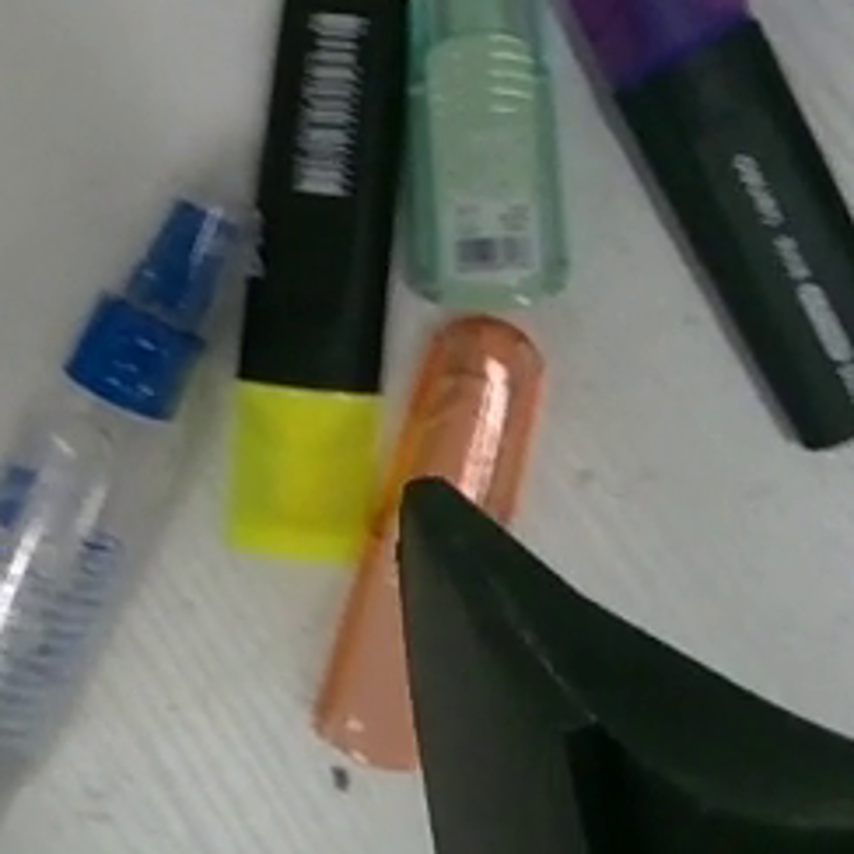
(1) Would moving the yellow cap seen at 306,446 a bit to the left, as the camera sees it, bring it sideways closer to the purple marker seen at 673,40?
(A) no (B) yes
Solution: A
(2) Which way, left or right in the image, would the purple marker seen at 673,40 be shoved if the yellow cap seen at 306,446 were pushed straight into it?
(A) left (B) right
Solution: B
(3) With y measured upward from the image's bottom edge, which of the purple marker seen at 673,40 or the yellow cap seen at 306,446 comes first when sorting by y ascending?
(A) the purple marker (B) the yellow cap
Solution: B
